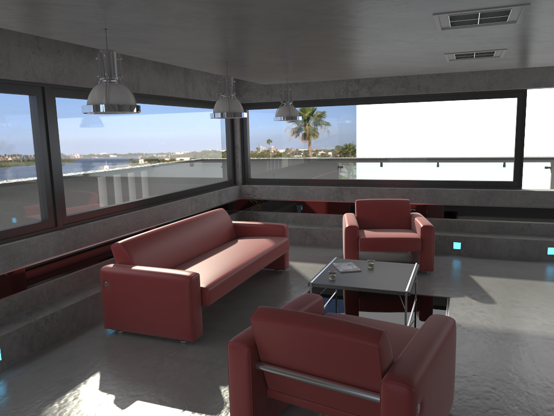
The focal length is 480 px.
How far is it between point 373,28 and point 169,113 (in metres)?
4.17

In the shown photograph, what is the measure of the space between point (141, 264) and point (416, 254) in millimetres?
3744

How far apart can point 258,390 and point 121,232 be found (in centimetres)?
349

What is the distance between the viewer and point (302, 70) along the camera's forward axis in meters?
5.70

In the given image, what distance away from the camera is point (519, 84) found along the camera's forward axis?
7008 millimetres

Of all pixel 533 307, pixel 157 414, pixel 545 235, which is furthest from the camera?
pixel 545 235

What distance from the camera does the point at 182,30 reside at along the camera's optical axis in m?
3.38

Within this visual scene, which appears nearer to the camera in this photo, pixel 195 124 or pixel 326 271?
pixel 326 271

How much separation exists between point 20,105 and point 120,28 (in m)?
2.00

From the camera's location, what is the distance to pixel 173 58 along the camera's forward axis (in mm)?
4577

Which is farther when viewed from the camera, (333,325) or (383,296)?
(383,296)

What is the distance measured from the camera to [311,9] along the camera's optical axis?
289cm

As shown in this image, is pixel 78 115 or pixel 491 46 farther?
pixel 78 115

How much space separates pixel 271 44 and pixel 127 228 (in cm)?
312

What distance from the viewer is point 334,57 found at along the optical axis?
4797 mm

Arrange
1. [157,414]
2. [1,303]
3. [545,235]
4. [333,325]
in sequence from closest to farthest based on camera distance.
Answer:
[333,325] → [157,414] → [1,303] → [545,235]

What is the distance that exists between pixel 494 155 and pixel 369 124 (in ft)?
6.59

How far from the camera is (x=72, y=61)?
504 centimetres

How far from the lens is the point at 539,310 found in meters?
5.06

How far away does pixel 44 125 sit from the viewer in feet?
15.9

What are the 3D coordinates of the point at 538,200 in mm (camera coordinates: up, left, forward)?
(109, -3900, 7153)

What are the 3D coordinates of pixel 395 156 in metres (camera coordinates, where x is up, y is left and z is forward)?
(0.86, -1.98, 7.99)

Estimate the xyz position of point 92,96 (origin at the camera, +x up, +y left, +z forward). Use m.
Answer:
(0.75, 1.24, 3.22)
